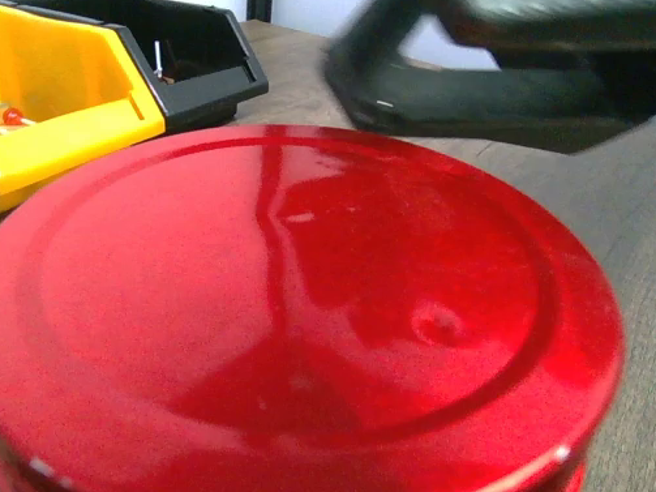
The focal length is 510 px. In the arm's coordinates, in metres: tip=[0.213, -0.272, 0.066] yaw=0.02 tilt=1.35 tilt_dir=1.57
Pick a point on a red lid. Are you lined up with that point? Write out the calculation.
Red lid: pixel (312, 334)
Going straight down, the gripper lands at: (275, 463)
Gap right in the picture: about -0.001 m
Gap up in the picture: about -0.019 m, ignoring height (the point only appears above the landing spot because of the viewpoint)
Picture right, in the arm's axes = (cos(yaw), sin(yaw)) = (cos(0.02), sin(0.02)) = (1.000, 0.020)
Picture up, in the arm's axes = (-sin(yaw), cos(yaw)) = (-0.020, 1.000)
Move = gap right * picture right + gap up * picture up = -0.001 * (1.000, 0.020) + (-0.019) * (-0.020, 1.000) = (-0.001, -0.019) m
Target = tip + move = (0.213, -0.272) + (-0.001, -0.019) = (0.212, -0.291) m
Distance to move = sqrt((-0.001)^2 + (-0.019)^2) = 0.019 m
Lined up (within 0.02 m)? 0.019 < 0.02, so yes
